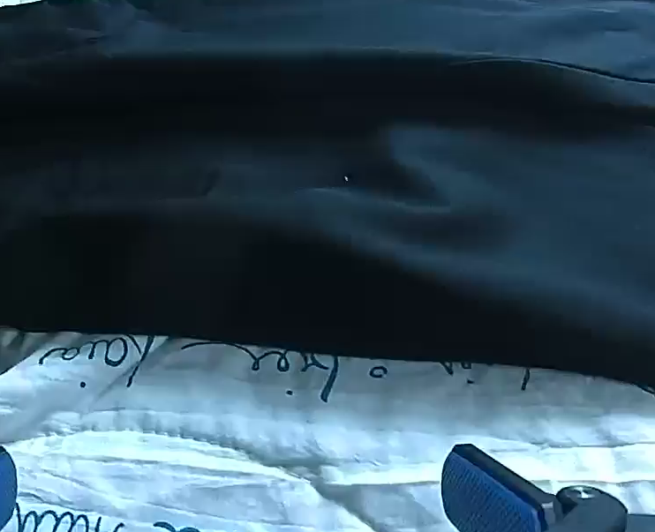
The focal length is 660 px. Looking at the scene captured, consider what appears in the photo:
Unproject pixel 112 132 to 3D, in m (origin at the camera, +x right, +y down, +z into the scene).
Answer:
(-0.102, -0.065, 0.300)

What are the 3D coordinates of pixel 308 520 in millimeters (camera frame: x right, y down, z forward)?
(-4, 68, 166)

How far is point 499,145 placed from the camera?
273mm

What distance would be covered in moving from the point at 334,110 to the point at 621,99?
138 millimetres

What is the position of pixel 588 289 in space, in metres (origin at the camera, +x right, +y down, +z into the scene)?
(0.086, 0.007, 0.203)

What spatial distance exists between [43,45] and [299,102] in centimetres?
18.2

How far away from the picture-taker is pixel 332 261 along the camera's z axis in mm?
203

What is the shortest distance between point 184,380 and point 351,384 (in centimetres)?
5.2

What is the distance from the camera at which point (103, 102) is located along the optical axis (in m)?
0.309

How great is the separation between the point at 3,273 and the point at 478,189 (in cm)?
17.7

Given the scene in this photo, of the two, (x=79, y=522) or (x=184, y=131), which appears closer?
(x=79, y=522)

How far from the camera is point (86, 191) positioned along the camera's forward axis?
26.8 cm

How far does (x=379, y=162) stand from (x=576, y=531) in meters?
0.201

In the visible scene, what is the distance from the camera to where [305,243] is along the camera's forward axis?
0.668 feet

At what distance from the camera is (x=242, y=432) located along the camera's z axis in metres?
0.183

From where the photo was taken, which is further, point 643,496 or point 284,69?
point 284,69

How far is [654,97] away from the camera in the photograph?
0.285 meters

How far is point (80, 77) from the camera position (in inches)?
12.11

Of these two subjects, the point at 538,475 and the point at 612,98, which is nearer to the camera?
the point at 538,475

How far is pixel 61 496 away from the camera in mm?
167

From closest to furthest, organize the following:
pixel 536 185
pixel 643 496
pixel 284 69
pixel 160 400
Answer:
pixel 643 496, pixel 160 400, pixel 536 185, pixel 284 69

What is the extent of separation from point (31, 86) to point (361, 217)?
0.206 metres

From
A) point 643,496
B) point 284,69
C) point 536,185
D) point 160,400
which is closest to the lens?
point 643,496
